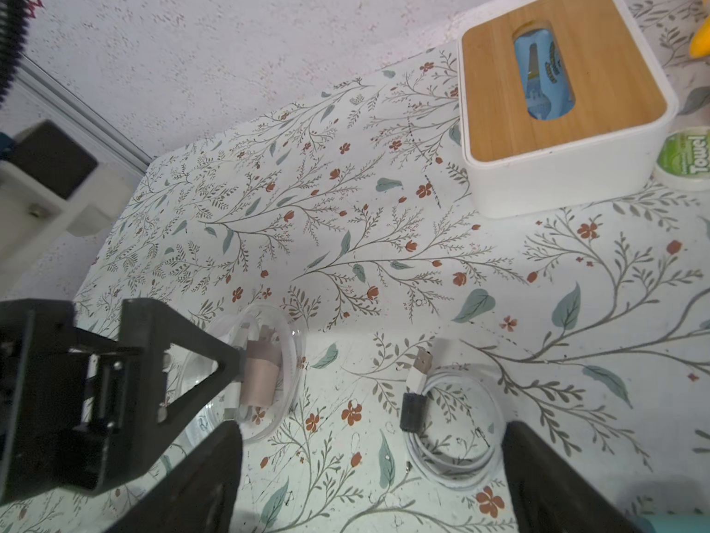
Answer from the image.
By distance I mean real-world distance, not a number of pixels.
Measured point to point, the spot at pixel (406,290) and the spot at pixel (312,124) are 12 inches apart.
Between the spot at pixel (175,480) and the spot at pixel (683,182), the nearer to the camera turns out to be the spot at pixel (175,480).
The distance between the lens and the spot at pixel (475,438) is 8 inches.
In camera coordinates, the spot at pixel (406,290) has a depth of 11 inches.
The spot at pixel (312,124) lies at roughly 18 inches from the camera.
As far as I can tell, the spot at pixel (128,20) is 19 inches from the camera.
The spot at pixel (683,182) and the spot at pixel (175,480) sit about 12 inches from each other.
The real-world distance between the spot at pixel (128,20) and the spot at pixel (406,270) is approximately 22 inches.
